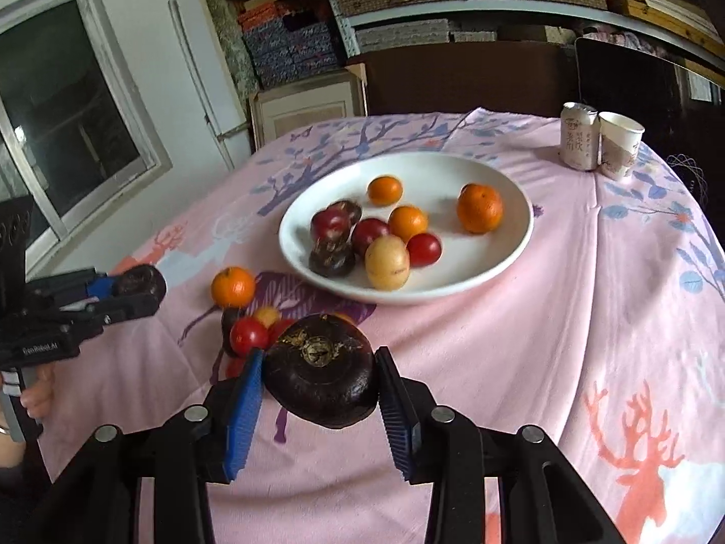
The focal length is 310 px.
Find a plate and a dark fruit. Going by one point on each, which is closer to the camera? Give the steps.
Plate: at (433, 178), depth: about 35.9 cm
Dark fruit: at (320, 373), depth: about 10.1 cm
Depths: 10.1 < 35.9
Closer: dark fruit
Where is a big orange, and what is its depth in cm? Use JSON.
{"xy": [478, 203], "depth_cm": 25.2}
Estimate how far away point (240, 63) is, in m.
1.361
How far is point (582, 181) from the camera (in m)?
0.294
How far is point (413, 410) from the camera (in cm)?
7.7
